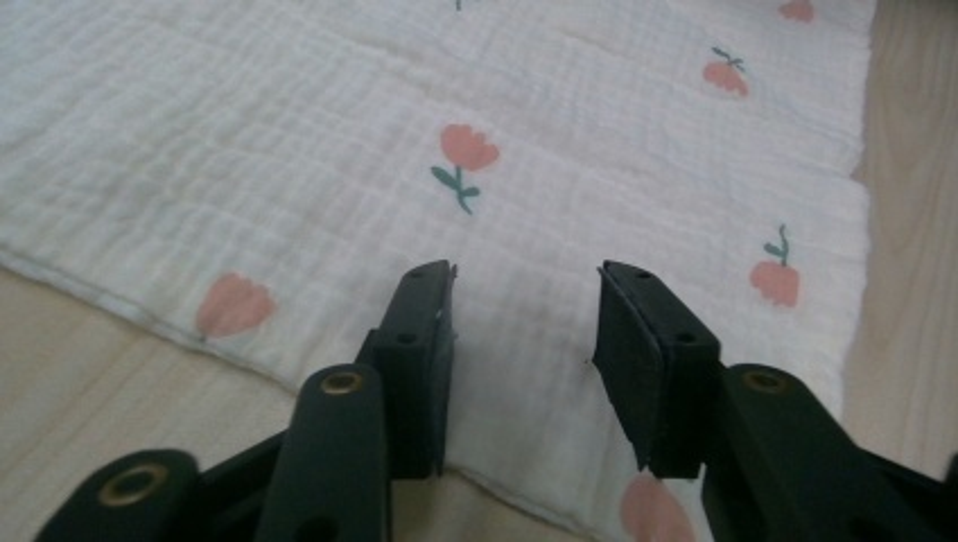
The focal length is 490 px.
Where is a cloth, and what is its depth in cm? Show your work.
Pixel: (340, 145)
Opposite edges: (16, 271), (864, 271)
Size in the image = 864 - 16 = 848 px
Real size ≈ 22.3 cm
Depth = focal length * real size / size in the image = 490 * 22.3 / 848 = 12.9 cm
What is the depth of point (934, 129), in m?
0.20
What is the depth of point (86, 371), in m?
0.10
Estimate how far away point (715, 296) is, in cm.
13.6
